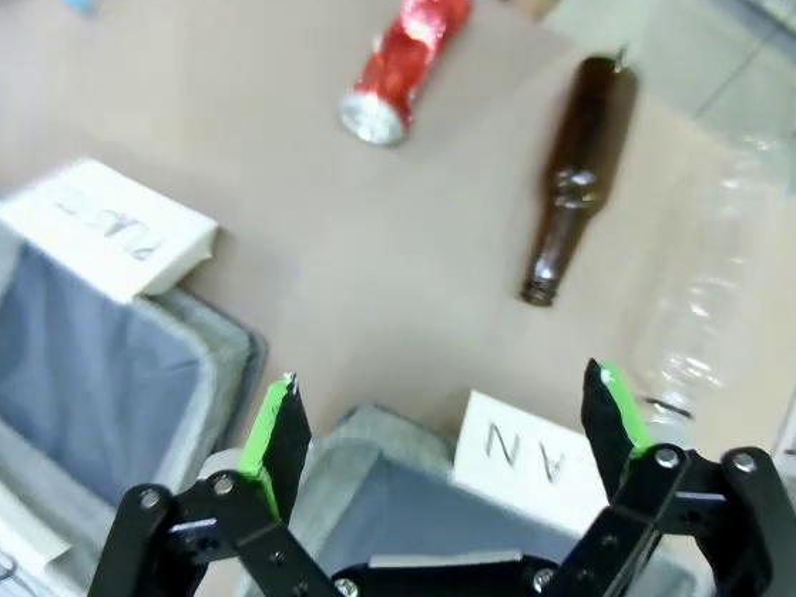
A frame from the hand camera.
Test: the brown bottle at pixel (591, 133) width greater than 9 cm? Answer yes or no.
no
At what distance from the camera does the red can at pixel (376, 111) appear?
about 34.4 cm
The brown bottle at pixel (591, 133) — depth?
about 35.1 cm
